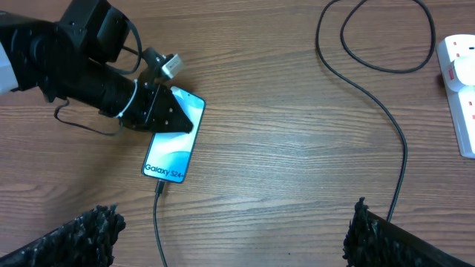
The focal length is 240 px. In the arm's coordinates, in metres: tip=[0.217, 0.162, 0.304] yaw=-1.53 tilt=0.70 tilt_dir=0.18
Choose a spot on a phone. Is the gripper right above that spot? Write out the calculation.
Phone: pixel (172, 144)
Going straight down, the gripper lands at: (257, 202)
Error right in the picture ~ -0.145 m
Error up in the picture ~ 0.095 m
Picture right, in the arm's axes = (cos(yaw), sin(yaw)) = (cos(-1.53), sin(-1.53)) = (0.041, -0.999)
Picture up, in the arm's axes = (-sin(yaw), cos(yaw)) = (0.999, 0.041)
Move = error right * picture right + error up * picture up = -0.145 * (0.041, -0.999) + 0.095 * (0.999, 0.041) = (0.089, 0.149) m
New position = tip + move = (0.217, 0.162) + (0.089, 0.149) = (0.306, 0.311) m
Length of the move = sqrt(0.089**2 + 0.149**2) = 0.174 m
Lined up (within 0.02 m)? 0.174 >= 0.02, so no
